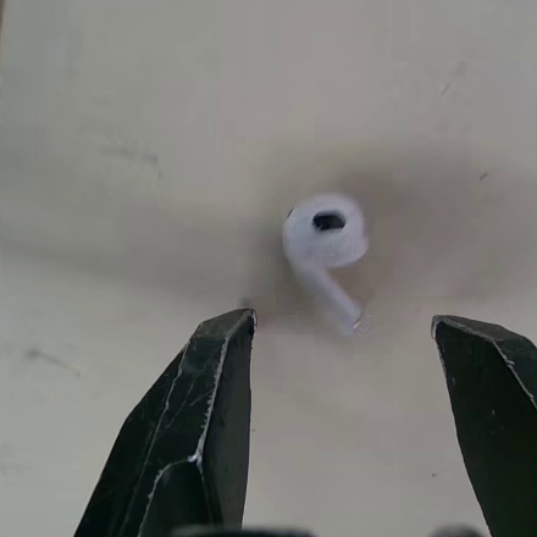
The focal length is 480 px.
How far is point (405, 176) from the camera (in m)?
0.099
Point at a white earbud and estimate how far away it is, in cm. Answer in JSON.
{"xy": [324, 236], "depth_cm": 9.6}
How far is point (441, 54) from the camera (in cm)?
9.4
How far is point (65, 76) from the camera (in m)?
0.091
